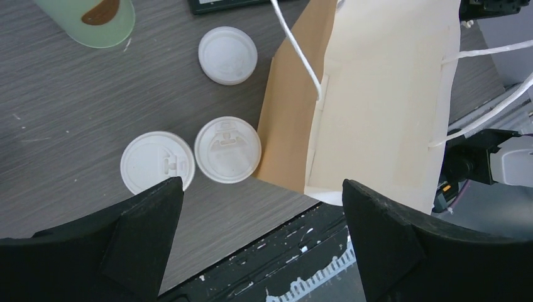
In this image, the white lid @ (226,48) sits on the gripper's left.
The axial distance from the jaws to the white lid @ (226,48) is 12.5 inches.
